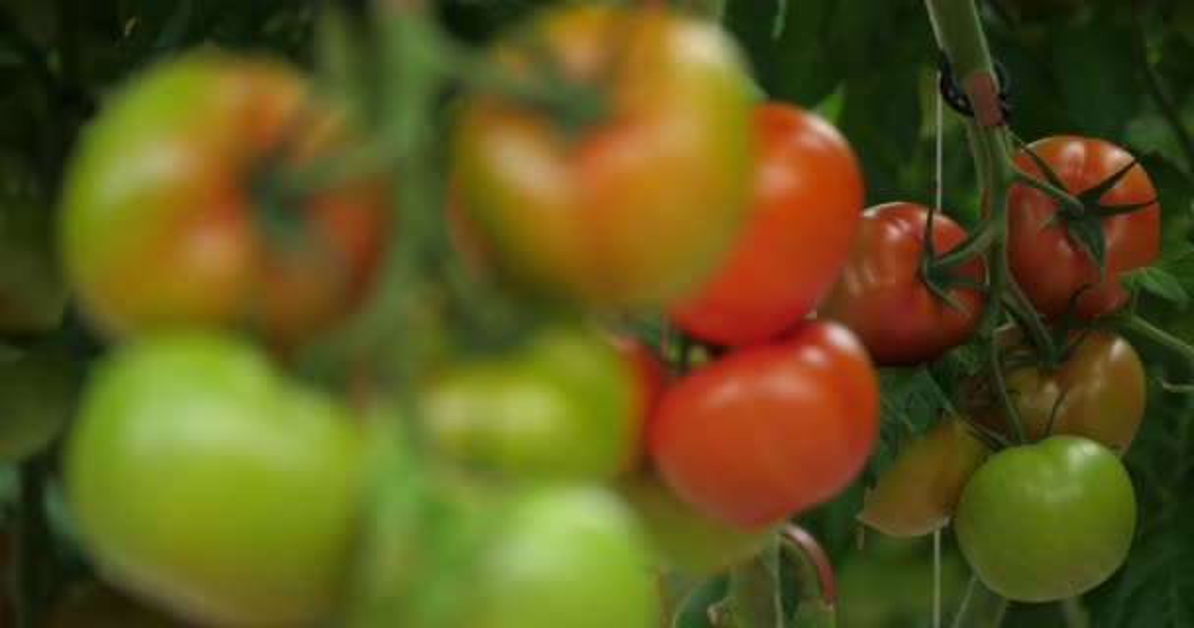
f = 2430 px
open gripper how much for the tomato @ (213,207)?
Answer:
~7.5 cm.
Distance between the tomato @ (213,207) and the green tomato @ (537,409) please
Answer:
~9.0 cm.
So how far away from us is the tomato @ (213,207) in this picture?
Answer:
~57.0 cm.
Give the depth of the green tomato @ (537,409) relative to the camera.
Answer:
~58.0 cm.
